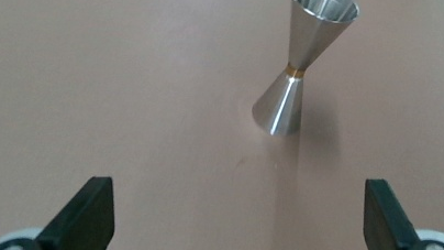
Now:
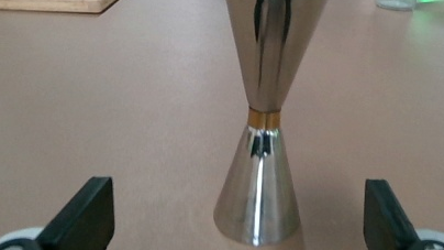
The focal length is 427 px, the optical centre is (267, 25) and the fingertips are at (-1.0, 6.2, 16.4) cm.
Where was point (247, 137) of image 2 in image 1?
[283, 77]
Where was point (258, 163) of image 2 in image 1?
[285, 94]
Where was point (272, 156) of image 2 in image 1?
[294, 92]
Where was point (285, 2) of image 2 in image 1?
[324, 29]
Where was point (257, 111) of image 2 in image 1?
[292, 67]
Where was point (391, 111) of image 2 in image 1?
[385, 59]
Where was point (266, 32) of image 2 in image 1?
[309, 35]
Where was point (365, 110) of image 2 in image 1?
[366, 54]
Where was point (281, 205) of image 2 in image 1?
[292, 118]
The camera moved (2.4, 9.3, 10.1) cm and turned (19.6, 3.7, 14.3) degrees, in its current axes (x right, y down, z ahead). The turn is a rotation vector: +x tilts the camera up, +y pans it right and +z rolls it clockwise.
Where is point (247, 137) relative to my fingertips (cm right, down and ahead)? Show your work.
In image 1: (283, 77)
Lens distortion: small
Without the rotation = (283, 77) rotated by (-19.6, -3.7, -14.3) degrees = (289, 234)
Shift in y = 234 - 137 = 97 px
Pixels from centre = 234 - 25 = 209 px
Depth = (focal length × move down - pixels from centre × move ahead) / shift = (427 × 9.3 - 209 × 10.1) / 97 = (3971.1 - 2110.9) / 97 = 1860.2 / 97 = 19.2 cm
Right of the camera = (x - centre x) × depth / focal length = (247 - 267) × 19.2 / 427 = -0.9 cm
Down from the camera = (y - centre y) × depth / focal length = (137 - 25) × 19.2 / 427 = 5.0 cm
Offset = (right, down, depth) - fingertips = (-0.9, 5.0, 19.2) - (-1.0, 6.2, 16.4) = (0.1, -1.2, 2.8) cm
If I closed now, would that point be between the fingertips? no
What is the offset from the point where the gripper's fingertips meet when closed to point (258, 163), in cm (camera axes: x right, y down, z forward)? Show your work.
In image 1: (285, 94)
Lens distortion: small
Without the rotation = (285, 94) rotated by (-19.6, -3.7, -14.3) degrees = (296, 253)
Shift in y = 253 - 163 = 90 px
Pixels from centre = 253 - 25 = 228 px
Depth = (focal length × move down - pixels from centre × move ahead) / shift = (427 × 9.3 - 228 × 10.1) / 90 = (3971.1 - 2302.8) / 90 = 1668.3 / 90 = 18.5 cm
Right of the camera = (x - centre x) × depth / focal length = (258 - 267) × 18.5 / 427 = -0.4 cm
Down from the camera = (y - centre y) × depth / focal length = (163 - 25) × 18.5 / 427 = 6.0 cm
Offset = (right, down, depth) - fingertips = (-0.4, 6.0, 18.5) - (-1.0, 6.2, 16.4) = (0.6, -0.2, 2.1) cm
If I closed now, would that point be between the fingertips? no
